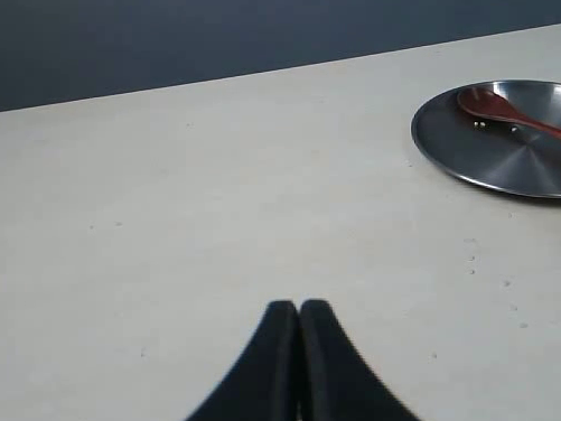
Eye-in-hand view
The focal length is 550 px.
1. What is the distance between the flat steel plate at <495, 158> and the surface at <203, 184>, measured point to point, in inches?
Approximately 10.0 in.
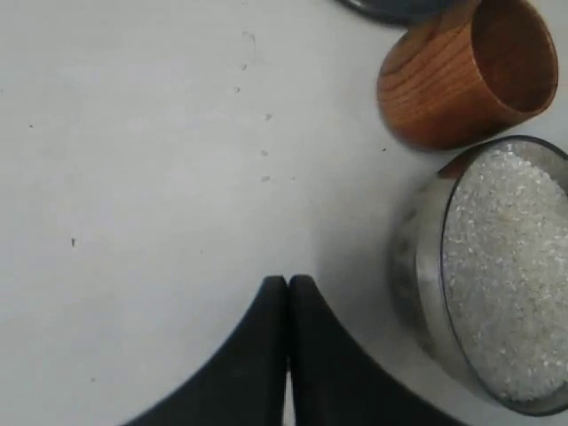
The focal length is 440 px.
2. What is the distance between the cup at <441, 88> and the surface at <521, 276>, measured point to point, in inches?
Approximately 4.5 in.
